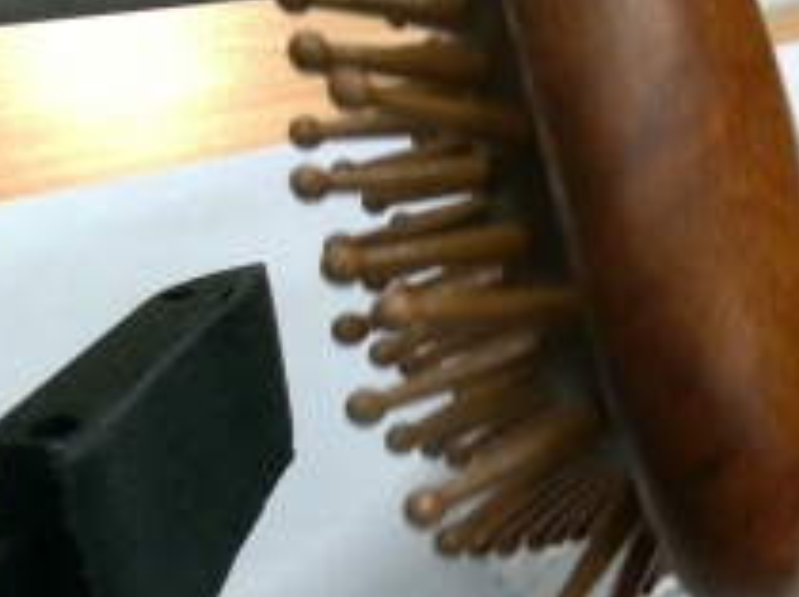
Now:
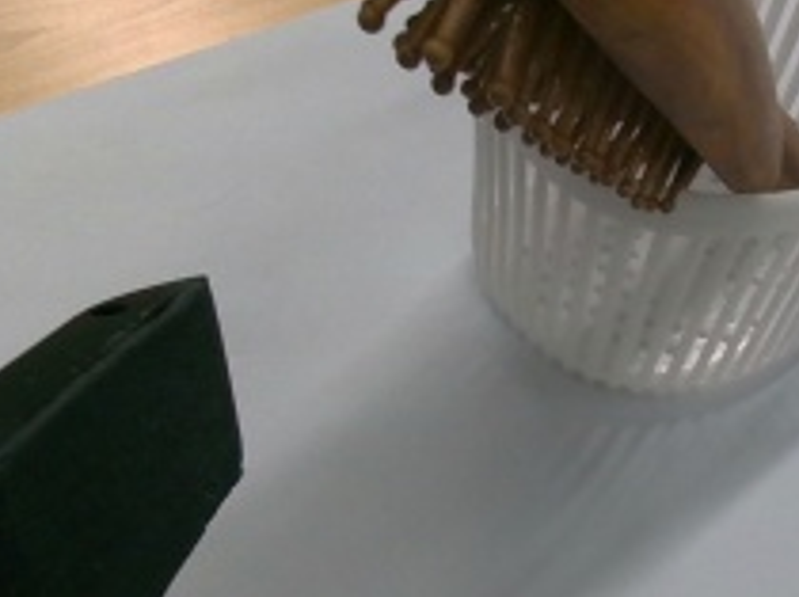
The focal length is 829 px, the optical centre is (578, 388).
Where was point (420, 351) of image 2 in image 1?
[369, 567]
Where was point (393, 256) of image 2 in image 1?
[352, 446]
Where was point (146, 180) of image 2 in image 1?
[81, 320]
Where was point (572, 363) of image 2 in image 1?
out of view
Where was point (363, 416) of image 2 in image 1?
out of view
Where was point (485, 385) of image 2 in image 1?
out of view
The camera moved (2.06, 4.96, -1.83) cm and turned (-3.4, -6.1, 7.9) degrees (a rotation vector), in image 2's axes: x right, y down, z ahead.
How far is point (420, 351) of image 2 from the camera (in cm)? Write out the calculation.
Match in image 1: (369, 567)
Lens distortion: small
Corrected for the turn = (369, 567) rotated by (3.4, 6.1, -7.9) degrees = (485, 533)
Disparity in y = 533 - 351 = 182 px
Pixels from centre = 533 - 388 = 145 px
Depth = (focal length * move down - pixels from centre * move ahead) / disparity = (829 * 4.96 - 145 * (-1.83)) / 182 = (4111.84 - (-265.35)) / 182 = 4377.19 / 182 = 24.1 cm
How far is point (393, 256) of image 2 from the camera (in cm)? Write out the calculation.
Match in image 1: (352, 446)
Lens distortion: small
Corrected for the turn = (352, 446) rotated by (3.4, 6.1, -7.9) degrees = (451, 420)
Disparity in y = 420 - 256 = 164 px
Pixels from centre = 420 - 388 = 32 px
Depth = (focal length * move down - pixels from centre * move ahead) / disparity = (829 * 4.96 - 32 * (-1.83)) / 164 = (4111.84 - (-58.56)) / 164 = 4170.4 / 164 = 25.4 cm
